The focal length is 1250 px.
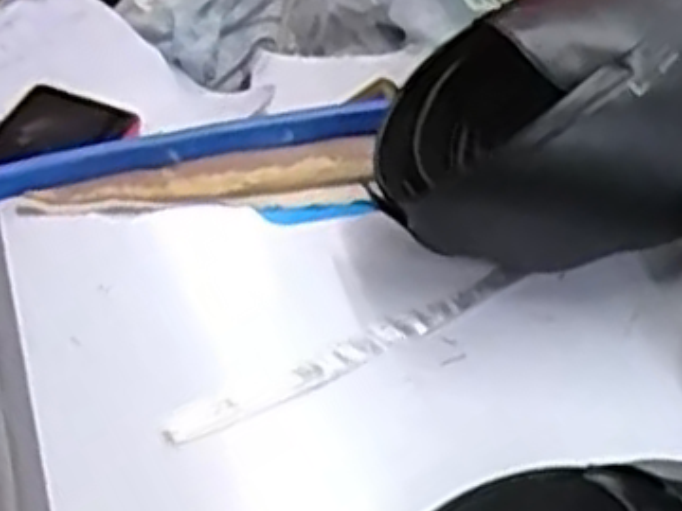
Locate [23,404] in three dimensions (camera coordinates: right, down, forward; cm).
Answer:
(-13.8, 6.5, 55.5)

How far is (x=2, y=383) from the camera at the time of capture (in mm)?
565

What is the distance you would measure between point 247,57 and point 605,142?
450 millimetres

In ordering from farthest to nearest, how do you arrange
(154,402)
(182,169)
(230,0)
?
(230,0) > (182,169) > (154,402)

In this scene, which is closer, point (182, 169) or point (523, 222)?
point (523, 222)

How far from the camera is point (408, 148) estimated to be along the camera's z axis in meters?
0.608

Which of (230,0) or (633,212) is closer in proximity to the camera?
(633,212)

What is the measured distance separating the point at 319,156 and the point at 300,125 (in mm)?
22

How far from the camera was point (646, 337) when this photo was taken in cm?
60.9

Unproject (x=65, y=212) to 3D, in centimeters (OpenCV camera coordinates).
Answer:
(-14.0, -2.2, 64.8)

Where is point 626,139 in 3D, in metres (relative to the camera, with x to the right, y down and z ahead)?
(0.132, -0.054, 0.573)

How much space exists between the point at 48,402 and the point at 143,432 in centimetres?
4.4

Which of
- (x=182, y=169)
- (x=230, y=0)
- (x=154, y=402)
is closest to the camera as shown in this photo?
(x=154, y=402)

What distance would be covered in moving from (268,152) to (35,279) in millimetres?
145

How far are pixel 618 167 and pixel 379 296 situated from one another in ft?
0.428

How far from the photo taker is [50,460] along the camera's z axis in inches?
20.98

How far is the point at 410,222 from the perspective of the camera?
588 mm

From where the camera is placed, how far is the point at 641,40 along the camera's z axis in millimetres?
580

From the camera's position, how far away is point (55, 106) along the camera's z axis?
89.5cm

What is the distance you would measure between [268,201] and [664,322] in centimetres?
21.5

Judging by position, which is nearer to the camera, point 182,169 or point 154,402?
point 154,402

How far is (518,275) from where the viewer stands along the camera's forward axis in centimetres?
62.8

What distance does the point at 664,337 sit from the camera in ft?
2.002
